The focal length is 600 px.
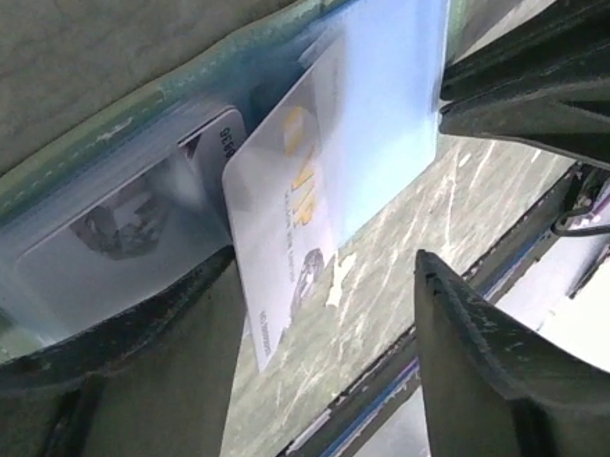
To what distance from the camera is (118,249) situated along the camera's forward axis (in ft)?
0.422

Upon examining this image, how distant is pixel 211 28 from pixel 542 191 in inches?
14.08

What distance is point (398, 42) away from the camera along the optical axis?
16.6 cm

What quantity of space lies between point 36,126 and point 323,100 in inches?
2.71

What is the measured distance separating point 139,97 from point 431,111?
112 mm

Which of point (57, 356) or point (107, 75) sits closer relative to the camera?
point (57, 356)

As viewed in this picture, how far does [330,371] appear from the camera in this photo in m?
0.318

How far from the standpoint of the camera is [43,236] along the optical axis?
4.54 inches

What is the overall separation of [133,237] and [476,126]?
4.67 inches

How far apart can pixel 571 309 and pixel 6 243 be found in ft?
3.888

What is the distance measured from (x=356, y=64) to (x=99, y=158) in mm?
72

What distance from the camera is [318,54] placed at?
145 millimetres

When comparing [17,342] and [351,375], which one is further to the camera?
[351,375]

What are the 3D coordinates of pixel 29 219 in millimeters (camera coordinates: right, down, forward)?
(-52, -2, 117)

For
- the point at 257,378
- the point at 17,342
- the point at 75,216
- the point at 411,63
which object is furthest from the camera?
the point at 257,378

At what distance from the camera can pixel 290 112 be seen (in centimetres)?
14.2

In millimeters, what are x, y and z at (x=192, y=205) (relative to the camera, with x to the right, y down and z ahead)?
(-25, -5, 136)

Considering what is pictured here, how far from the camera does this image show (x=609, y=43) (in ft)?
0.527

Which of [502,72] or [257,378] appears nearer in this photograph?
[502,72]

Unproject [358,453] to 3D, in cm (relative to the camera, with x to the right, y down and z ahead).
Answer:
(4.2, 17.1, 46.4)

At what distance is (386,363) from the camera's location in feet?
1.258

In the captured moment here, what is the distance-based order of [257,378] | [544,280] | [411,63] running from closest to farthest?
[411,63], [257,378], [544,280]

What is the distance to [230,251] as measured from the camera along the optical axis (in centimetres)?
14.2
